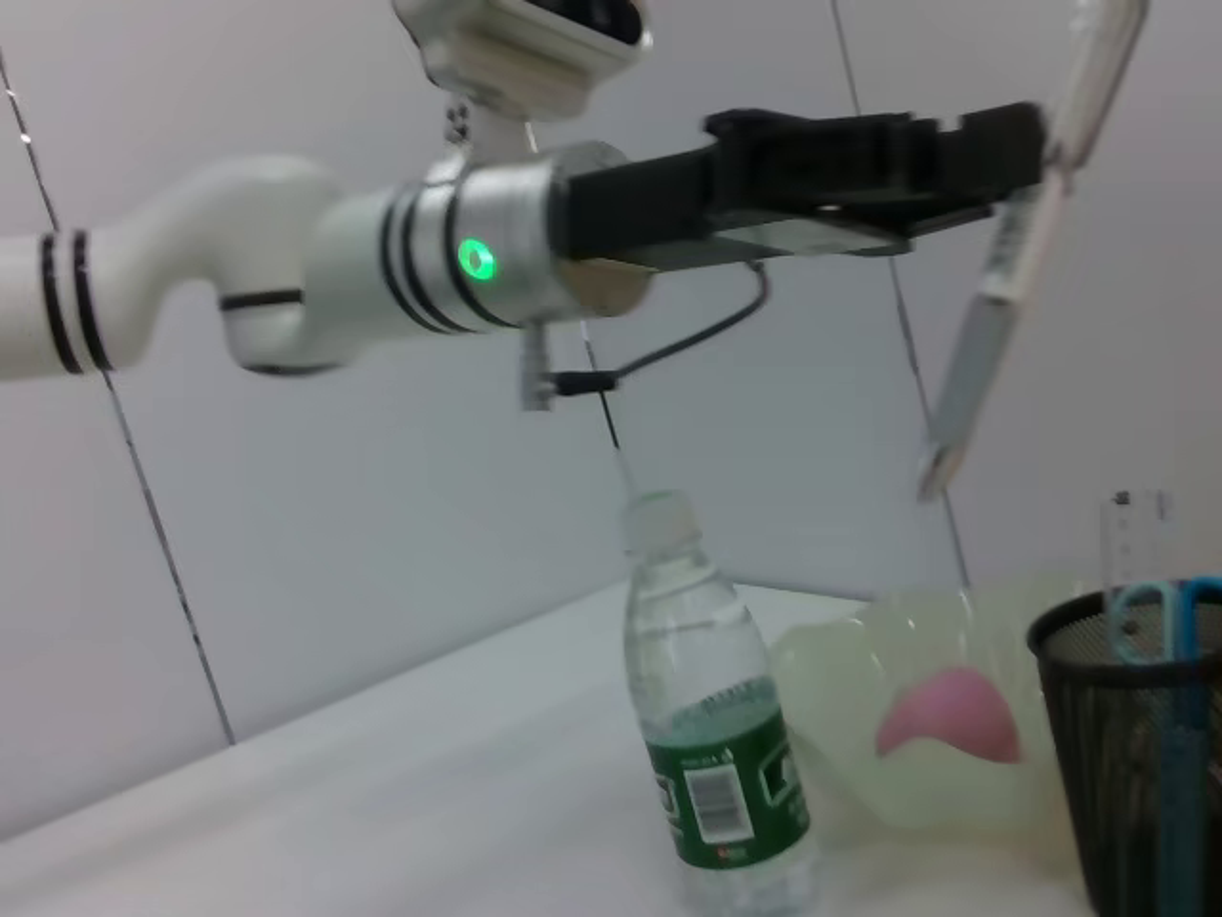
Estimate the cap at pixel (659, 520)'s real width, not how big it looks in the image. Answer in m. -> Around 0.029m, I'd say.
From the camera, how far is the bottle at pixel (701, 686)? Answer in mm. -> Somewhere near 462mm.
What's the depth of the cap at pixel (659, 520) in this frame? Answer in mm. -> Looks like 462mm.
